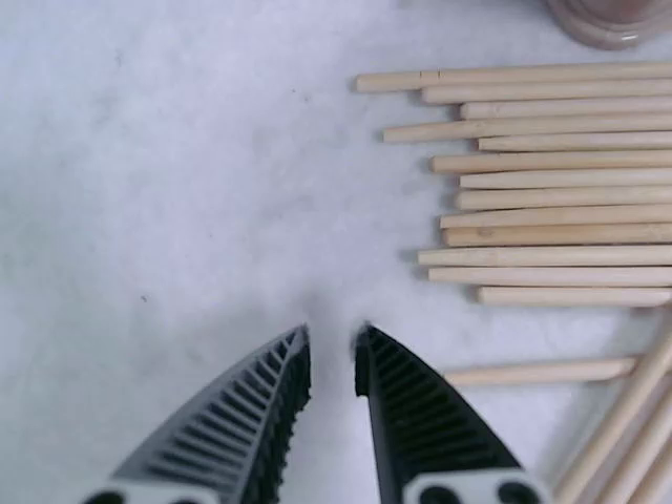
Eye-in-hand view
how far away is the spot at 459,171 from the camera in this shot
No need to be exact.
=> It's roughly 133 millimeters from the lens.
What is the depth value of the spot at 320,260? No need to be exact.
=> Somewhere near 135 millimeters.
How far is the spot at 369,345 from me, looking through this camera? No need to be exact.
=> Somewhere near 124 millimeters.
